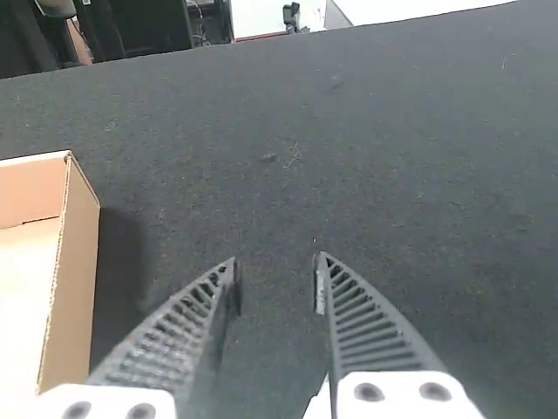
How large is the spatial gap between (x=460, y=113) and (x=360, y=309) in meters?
0.26

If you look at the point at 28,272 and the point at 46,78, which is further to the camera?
the point at 46,78

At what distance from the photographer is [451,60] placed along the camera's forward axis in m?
0.35

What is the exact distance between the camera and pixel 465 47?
1.202 feet

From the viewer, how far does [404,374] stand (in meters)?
0.08

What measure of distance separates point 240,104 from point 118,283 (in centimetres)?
17.6

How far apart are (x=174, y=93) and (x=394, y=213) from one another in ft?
0.71

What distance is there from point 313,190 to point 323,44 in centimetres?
18.1

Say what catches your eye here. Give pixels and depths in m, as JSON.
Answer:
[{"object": "box", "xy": [65, 253], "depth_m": 0.195}]

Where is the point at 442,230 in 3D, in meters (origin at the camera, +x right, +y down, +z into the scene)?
(0.107, 0.016, 0.251)

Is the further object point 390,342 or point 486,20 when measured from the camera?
point 486,20

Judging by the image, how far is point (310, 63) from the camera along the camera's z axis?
0.36 m

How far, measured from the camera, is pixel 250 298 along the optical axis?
0.757 feet

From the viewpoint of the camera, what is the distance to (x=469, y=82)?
336mm

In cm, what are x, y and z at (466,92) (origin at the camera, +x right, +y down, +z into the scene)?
(16.0, -9.4, 32.9)

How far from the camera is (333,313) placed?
10.4 centimetres

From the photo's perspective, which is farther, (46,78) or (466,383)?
(46,78)

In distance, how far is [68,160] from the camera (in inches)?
8.92
